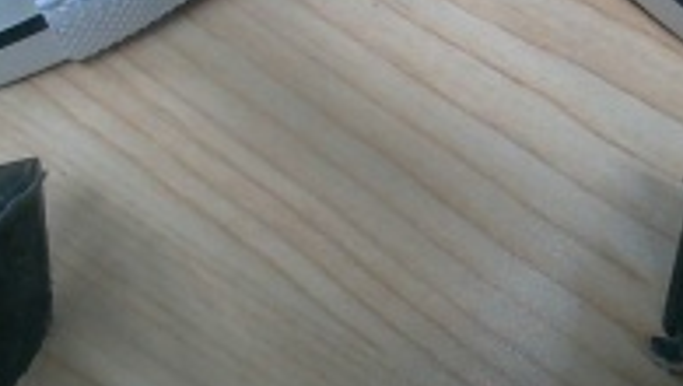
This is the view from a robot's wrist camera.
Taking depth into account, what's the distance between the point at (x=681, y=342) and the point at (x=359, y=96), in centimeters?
About 6 centimeters.
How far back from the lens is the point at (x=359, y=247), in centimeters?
About 11 centimeters from the camera.
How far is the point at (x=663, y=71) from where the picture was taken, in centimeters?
Estimated at 12 centimeters.
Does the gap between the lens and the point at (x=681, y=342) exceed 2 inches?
yes
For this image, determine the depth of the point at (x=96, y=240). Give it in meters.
It's roughly 0.11 meters from the lens.
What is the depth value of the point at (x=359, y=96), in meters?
It's about 0.12 meters away.
